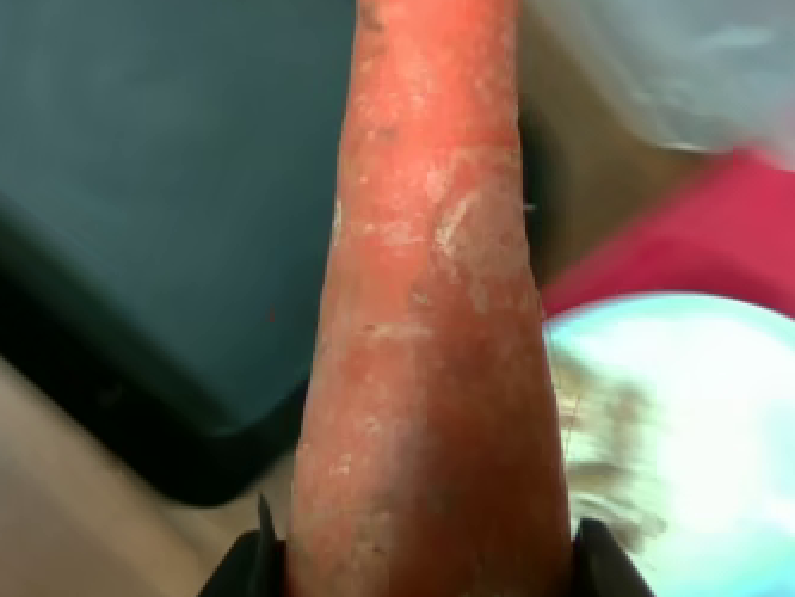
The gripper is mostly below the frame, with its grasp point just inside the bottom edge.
Q: to point at the carrot how must the gripper move in left right and up down
Answer in a sentence.
A: The sideways and vertical offset from the gripper's axis to the carrot is 0.1cm right and 1.4cm up.
